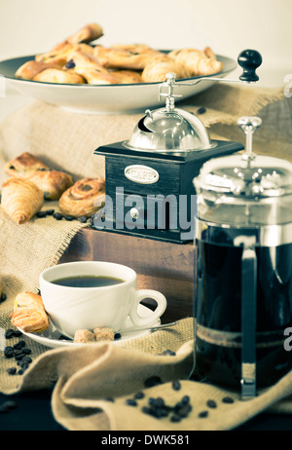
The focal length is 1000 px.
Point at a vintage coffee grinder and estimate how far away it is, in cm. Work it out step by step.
Location: (162, 167)
Edge pixels: (123, 233), (247, 50)
Apparent span = sqrt((247 - 123)**2 + (233 - 50)**2) = 221 px
Actual span ~ 22.1 cm
Distance from the camera = focal length * actual span / apparent span = 1000 * 22.1 / 221 = 100.0 cm
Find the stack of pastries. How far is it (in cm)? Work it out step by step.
Location: (115, 62)
Edge pixels: (25, 62), (222, 64)
Apparent span = sqrt((222 - 25)**2 + (64 - 62)**2) = 197 px
Actual span ~ 24.9 cm
Distance from the camera = focal length * actual span / apparent span = 1000 * 24.9 / 197 = 126.4 cm
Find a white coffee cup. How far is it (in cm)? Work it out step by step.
Location: (95, 298)
Edge pixels: (41, 293), (165, 305)
Apparent span = sqrt((165 - 41)**2 + (305 - 293)**2) = 125 px
Actual span ~ 11.5 cm
Distance from the camera = focal length * actual span / apparent span = 1000 * 11.5 / 125 = 92.0 cm
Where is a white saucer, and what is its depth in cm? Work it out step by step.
Location: (58, 341)
Edge pixels: (22, 333), (160, 322)
Apparent span = sqrt((160 - 22)**2 + (333 - 322)**2) = 138 px
Actual span ~ 13.0 cm
Distance from the camera = focal length * actual span / apparent span = 1000 * 13.0 / 138 = 94.2 cm
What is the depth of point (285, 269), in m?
0.84
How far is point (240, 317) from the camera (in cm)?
83.9
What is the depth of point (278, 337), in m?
0.85
